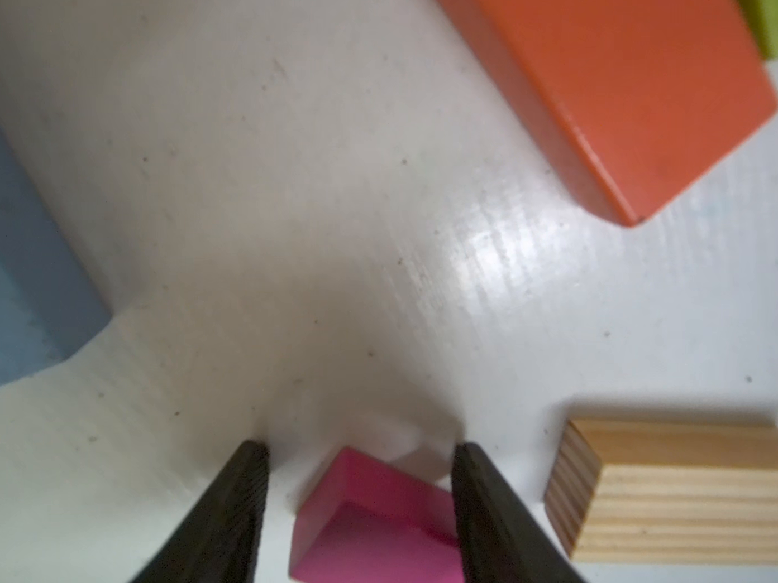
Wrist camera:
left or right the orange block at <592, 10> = right
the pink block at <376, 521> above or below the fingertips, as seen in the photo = below
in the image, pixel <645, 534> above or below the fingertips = below
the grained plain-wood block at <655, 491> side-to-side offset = right by 0.069 m
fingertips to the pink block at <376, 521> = 0.013 m
